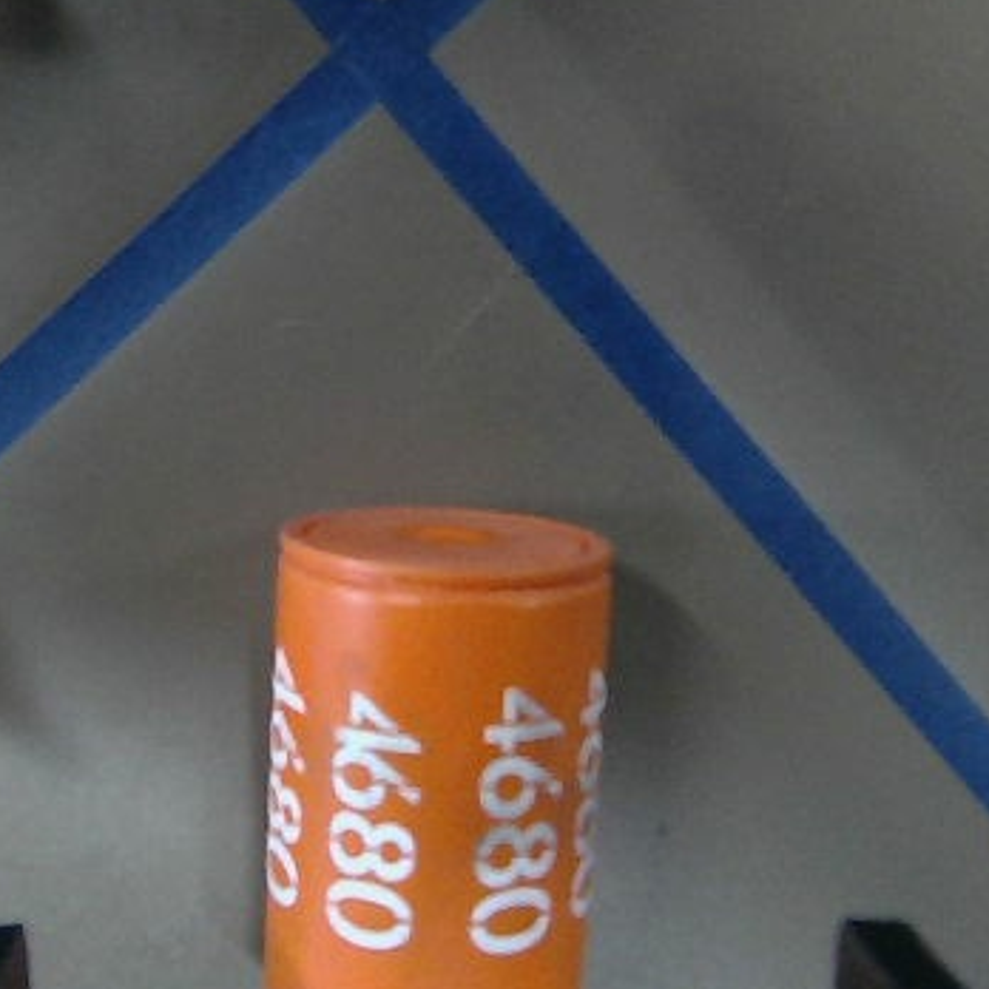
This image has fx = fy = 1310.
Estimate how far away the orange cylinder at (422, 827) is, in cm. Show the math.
Actual size ≈ 4.3 cm
Edge pixels: (268, 819), (588, 837)
Size in the image = √((588 − 268)² + (837 − 819)²) = 321 px
Distance = focal length × actual size ÷ size in the image = 1310 × 4.3 ÷ 321 = 17.5 cm
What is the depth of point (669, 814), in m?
0.22
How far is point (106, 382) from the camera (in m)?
0.20
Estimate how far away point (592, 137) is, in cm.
19.8
